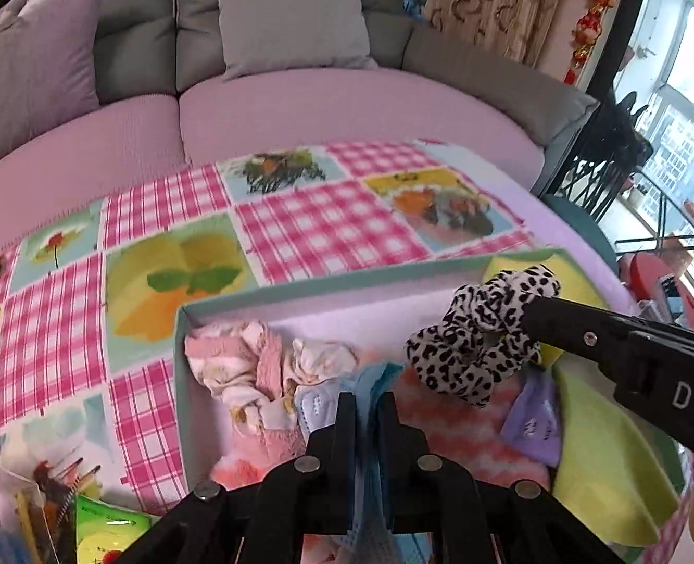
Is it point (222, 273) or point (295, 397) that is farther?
point (222, 273)

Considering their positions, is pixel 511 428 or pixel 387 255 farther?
pixel 387 255

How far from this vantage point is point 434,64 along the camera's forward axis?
0.814 m

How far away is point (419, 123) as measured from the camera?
1.682 ft

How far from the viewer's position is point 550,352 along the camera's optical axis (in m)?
0.156

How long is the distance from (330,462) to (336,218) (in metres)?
0.213

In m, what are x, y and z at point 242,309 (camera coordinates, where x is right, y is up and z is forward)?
(-0.057, -0.014, 0.168)

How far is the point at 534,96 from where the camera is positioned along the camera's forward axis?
0.641 m

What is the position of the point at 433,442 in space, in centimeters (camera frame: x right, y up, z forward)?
(4.1, -7.6, 13.5)

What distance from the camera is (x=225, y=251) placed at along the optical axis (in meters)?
0.227

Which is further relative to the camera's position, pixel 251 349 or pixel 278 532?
pixel 251 349

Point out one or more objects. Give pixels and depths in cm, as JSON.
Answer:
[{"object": "green box", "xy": [310, 287], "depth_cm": 17.6}, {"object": "purple mask", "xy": [531, 421], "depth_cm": 13.6}, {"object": "coral fuzzy cloth", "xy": [457, 430], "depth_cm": 13.7}, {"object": "blue face mask", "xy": [369, 483], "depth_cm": 9.4}, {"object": "pink checked tablecloth", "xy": [310, 227], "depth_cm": 25.3}]

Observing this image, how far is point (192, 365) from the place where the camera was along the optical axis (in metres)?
0.140

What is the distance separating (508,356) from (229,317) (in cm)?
14.5

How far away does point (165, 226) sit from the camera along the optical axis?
0.784 ft

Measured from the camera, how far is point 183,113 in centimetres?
53.6

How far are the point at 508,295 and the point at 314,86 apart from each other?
0.607 metres

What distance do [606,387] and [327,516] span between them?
0.233m
